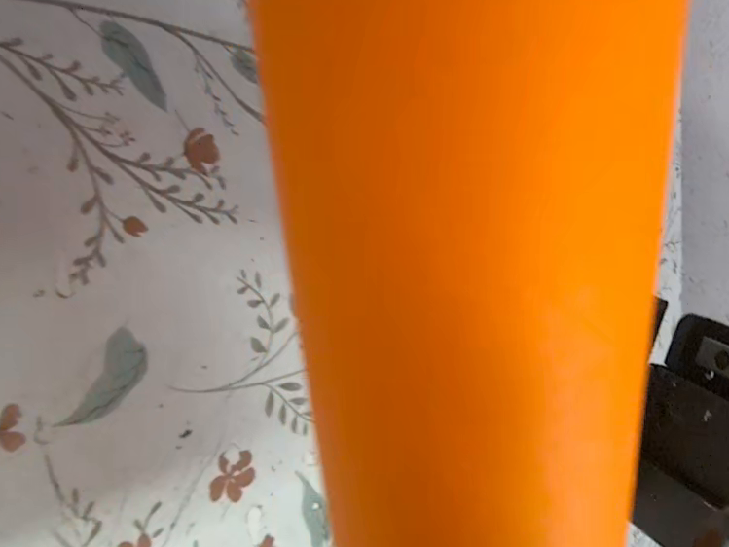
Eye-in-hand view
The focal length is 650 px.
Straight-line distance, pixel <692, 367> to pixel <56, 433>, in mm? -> About 182 millimeters apart.
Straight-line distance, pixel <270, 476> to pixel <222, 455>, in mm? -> About 21 millimeters apart.
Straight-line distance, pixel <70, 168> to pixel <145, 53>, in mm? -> About 38 millimeters apart.
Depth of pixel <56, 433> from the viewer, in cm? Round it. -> Looks like 18 centimeters.
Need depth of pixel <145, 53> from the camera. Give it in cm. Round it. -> 20 centimeters.
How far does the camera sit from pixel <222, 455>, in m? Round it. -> It's roughly 0.21 meters from the lens.
